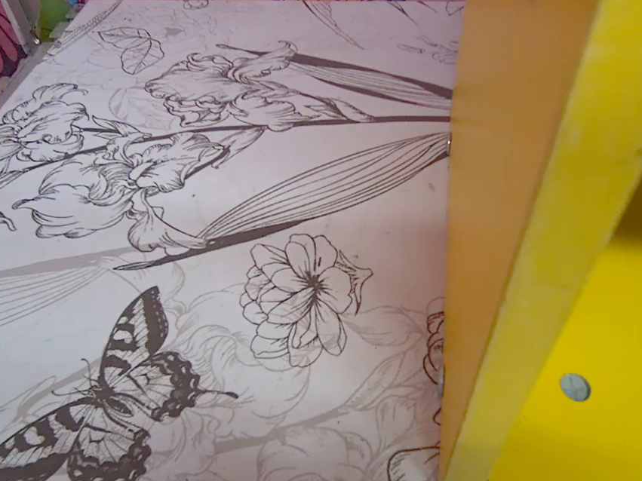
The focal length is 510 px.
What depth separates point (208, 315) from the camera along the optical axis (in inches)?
8.35

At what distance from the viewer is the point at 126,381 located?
19.5 centimetres

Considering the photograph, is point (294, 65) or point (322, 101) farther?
point (294, 65)

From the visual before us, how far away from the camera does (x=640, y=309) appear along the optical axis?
0.185 meters

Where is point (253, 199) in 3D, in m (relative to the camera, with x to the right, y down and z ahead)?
(-0.033, -0.019, 0.255)

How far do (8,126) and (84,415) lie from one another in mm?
196

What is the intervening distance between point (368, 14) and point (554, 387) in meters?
0.286

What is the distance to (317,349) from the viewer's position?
7.80 inches

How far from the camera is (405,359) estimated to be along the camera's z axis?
7.59 inches

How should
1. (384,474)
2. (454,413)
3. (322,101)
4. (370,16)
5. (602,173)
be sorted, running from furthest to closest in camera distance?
(370,16)
(322,101)
(384,474)
(454,413)
(602,173)

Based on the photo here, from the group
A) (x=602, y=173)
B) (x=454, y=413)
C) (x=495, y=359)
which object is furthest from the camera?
(x=454, y=413)

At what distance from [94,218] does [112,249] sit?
0.025m

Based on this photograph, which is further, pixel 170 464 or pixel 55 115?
pixel 55 115

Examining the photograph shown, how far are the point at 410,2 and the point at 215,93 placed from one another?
0.538 ft

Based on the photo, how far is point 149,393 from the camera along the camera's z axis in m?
0.191

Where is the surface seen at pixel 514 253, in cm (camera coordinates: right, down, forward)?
(3.2, 0.2, 8.3)

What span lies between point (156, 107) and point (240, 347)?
0.171 m

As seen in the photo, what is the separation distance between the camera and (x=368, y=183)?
10.11 inches

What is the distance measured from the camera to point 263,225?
0.243m

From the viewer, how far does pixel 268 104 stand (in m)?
0.306

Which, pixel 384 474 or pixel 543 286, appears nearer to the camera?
pixel 543 286

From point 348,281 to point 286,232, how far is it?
4.1 centimetres

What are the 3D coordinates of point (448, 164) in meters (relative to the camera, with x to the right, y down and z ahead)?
(0.066, -0.036, 0.261)
